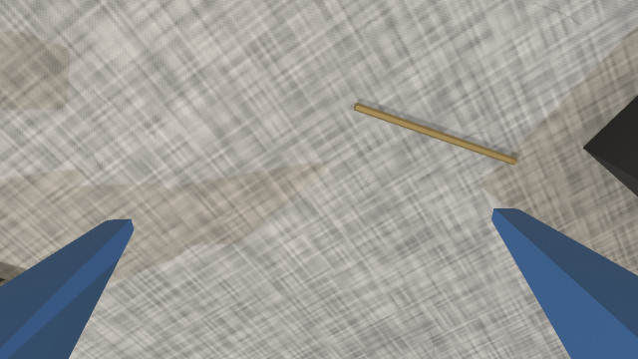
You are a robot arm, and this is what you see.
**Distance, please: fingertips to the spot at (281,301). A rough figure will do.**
12 cm

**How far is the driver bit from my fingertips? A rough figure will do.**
9 cm

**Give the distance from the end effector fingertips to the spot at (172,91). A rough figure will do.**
10 cm

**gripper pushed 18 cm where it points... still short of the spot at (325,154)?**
no

